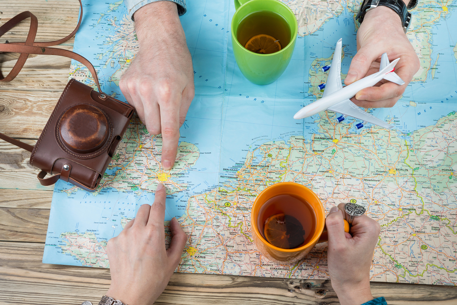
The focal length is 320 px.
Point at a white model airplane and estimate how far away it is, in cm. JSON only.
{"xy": [348, 92], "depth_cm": 42.7}
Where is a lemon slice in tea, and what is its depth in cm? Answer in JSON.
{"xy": [284, 231], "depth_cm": 39.8}
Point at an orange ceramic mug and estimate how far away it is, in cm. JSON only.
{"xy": [315, 232], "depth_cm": 36.4}
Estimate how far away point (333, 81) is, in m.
0.460
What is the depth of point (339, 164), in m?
0.483
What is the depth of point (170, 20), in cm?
49.8
